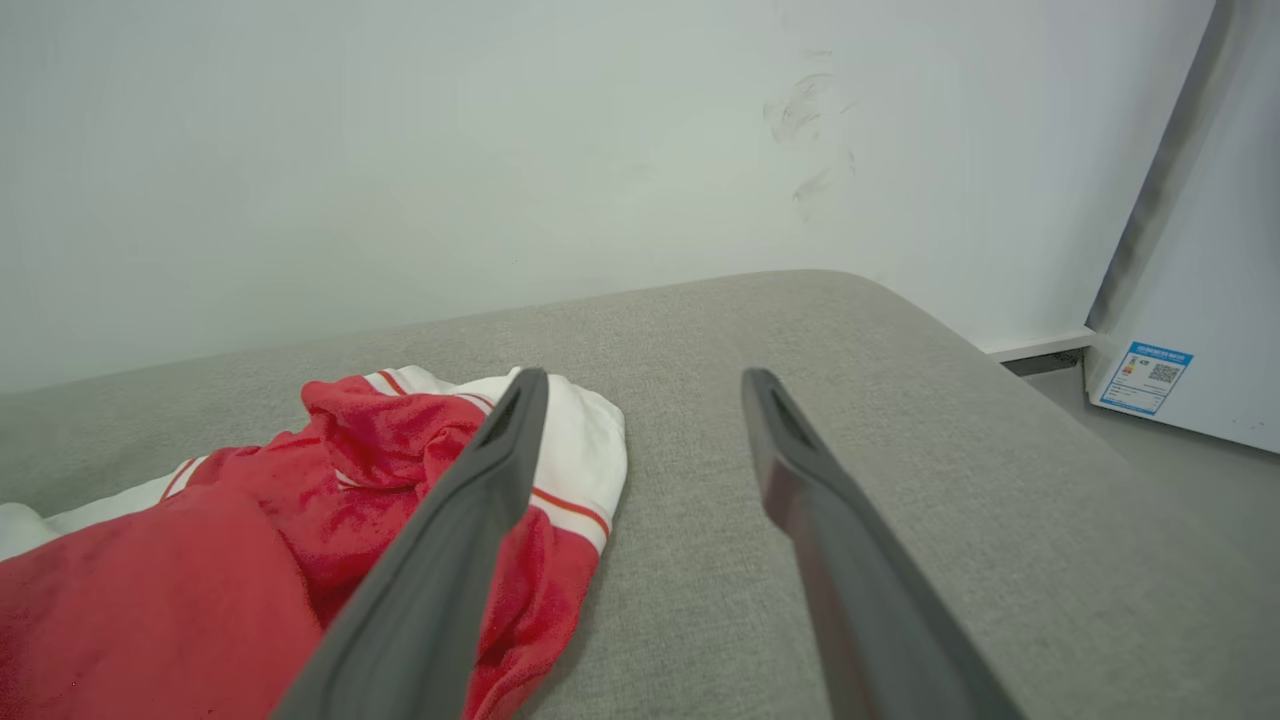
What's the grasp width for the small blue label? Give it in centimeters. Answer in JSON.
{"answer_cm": 7.5}
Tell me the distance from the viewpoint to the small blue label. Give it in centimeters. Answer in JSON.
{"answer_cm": 64.0}
